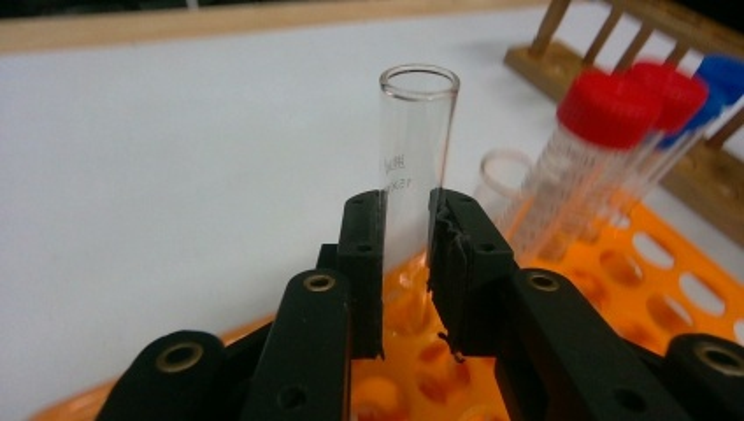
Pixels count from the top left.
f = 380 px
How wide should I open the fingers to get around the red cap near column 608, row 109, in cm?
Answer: Best guess: 2.0cm.
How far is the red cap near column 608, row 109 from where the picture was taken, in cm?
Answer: About 8.4cm from the camera.
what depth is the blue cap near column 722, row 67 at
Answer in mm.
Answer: Somewhere near 120mm.
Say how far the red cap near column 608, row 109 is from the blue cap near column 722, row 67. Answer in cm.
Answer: Around 7.2cm, point to point.
